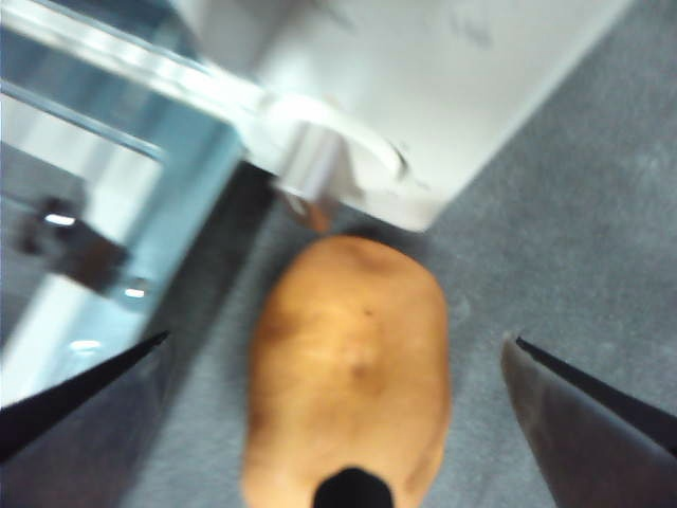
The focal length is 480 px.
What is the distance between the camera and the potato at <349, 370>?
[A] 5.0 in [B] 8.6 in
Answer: [A] 5.0 in
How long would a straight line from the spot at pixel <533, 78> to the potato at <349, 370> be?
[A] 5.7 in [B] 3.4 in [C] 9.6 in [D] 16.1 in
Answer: [B] 3.4 in
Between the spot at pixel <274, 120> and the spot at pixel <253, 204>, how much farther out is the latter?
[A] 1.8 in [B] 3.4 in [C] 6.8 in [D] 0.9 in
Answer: [B] 3.4 in
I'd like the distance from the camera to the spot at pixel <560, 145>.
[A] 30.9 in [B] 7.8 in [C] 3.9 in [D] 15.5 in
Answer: [B] 7.8 in
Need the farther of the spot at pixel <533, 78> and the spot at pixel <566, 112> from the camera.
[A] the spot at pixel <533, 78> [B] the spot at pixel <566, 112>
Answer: [B] the spot at pixel <566, 112>
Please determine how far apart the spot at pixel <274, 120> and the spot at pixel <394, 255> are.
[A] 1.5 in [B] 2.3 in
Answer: [B] 2.3 in
